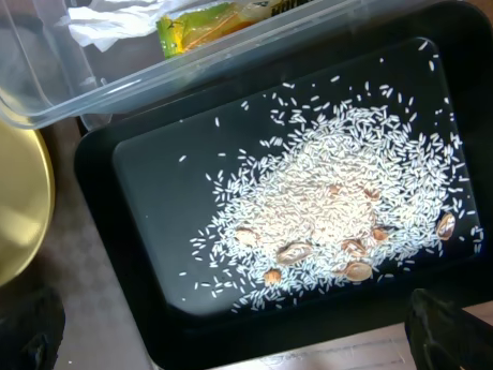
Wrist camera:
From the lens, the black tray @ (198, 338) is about 286 mm away.
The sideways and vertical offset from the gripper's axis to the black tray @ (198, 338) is 27 mm to the left and 158 mm down.
